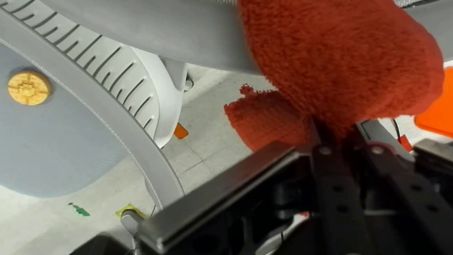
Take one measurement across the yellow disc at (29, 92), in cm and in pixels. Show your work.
True size ≈ 7.3 cm
Edge pixels: (29, 71), (29, 105)
Size in the image = 105 − 71 = 34 px
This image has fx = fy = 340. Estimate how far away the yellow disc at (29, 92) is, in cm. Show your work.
Distance from the camera = focal length × true size / size in the image = 340 × 7.3 / 34 = 73.0 cm
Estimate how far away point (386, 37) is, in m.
0.162
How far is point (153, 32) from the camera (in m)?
0.206
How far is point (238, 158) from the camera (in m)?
1.373
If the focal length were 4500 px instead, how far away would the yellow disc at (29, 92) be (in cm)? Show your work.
Distance from the camera = focal length × true size / size in the image = 4500 × 7.3 / 34 = 966.2 cm
